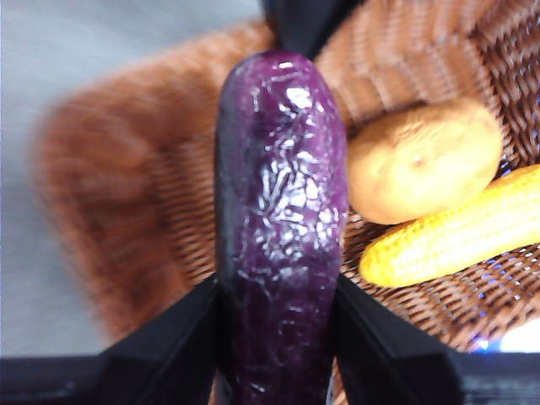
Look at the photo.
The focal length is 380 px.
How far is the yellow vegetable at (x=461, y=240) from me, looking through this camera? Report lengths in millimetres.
224 millimetres
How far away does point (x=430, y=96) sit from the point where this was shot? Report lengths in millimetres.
258 millimetres
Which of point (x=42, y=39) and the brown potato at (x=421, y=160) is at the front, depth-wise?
the brown potato at (x=421, y=160)
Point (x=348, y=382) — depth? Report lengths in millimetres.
105 millimetres
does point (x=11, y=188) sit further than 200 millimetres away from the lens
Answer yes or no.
yes
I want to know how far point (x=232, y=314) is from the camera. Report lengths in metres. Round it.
0.10 metres
